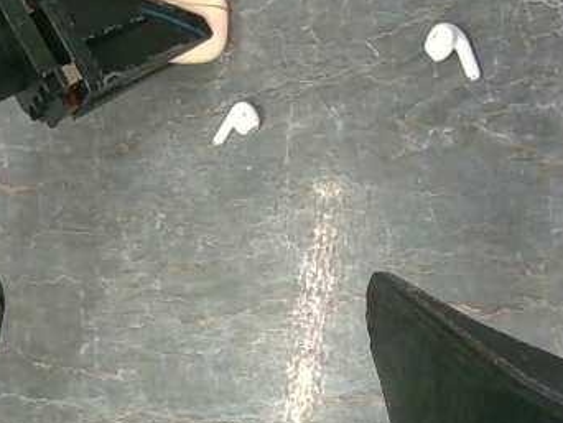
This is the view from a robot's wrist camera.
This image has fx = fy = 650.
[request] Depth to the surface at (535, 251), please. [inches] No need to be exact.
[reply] 12 in
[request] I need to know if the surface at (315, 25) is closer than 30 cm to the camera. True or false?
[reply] false
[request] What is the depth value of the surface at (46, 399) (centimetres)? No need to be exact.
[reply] 42 cm
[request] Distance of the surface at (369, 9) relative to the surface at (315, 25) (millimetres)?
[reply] 30 mm
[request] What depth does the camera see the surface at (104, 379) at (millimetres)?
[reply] 405 mm
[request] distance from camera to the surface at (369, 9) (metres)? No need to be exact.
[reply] 0.34 m
